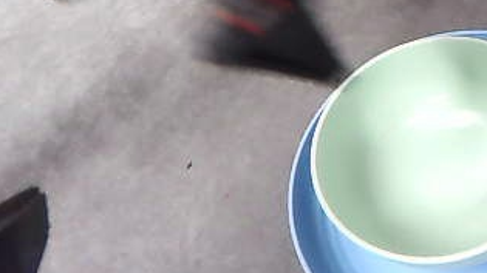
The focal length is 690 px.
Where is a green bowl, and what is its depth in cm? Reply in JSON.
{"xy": [439, 142], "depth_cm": 42.7}
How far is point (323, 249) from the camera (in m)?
0.41
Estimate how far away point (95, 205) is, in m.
0.50
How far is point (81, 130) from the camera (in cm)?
55.4
